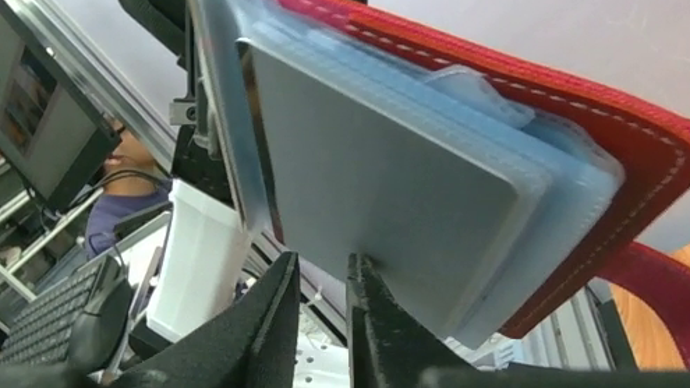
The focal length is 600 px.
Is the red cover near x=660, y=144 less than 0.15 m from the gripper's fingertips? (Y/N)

Y

